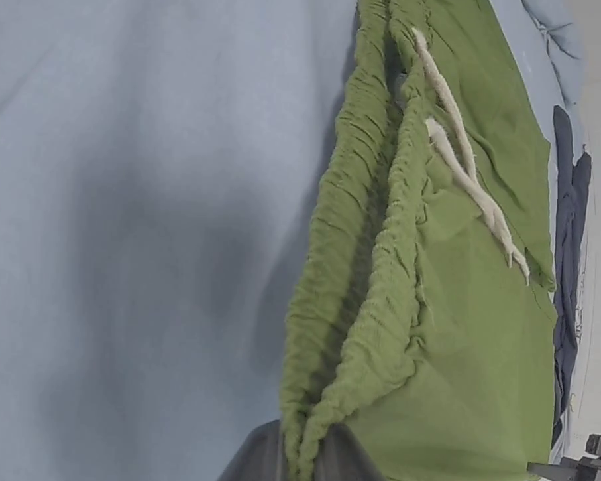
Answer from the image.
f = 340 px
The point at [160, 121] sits 10.6 centimeters from the camera.
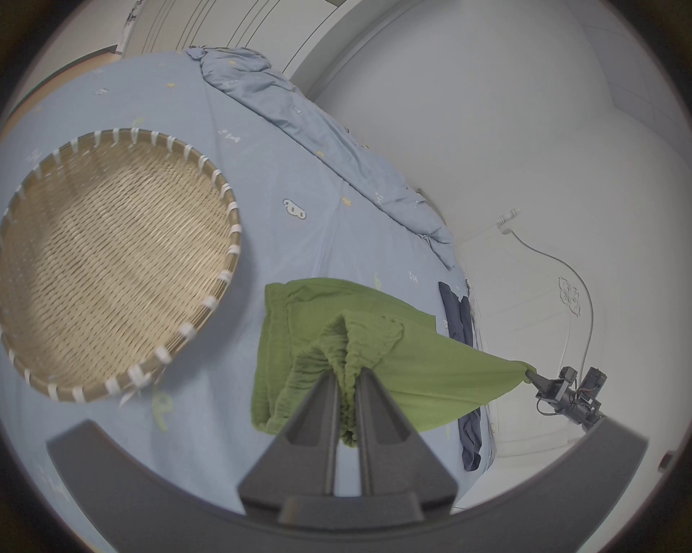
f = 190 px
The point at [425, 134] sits 115.3 centimeters from the camera.
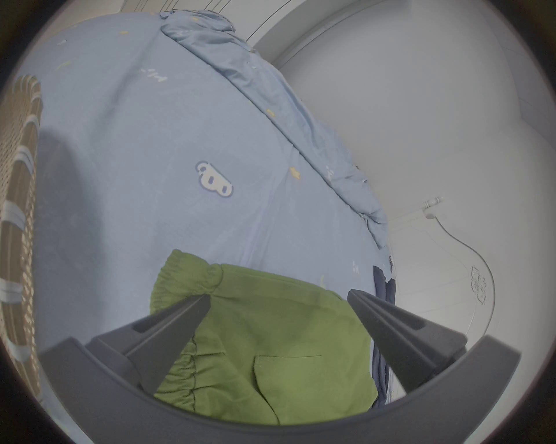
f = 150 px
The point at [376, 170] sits 133.4 centimeters from the camera.
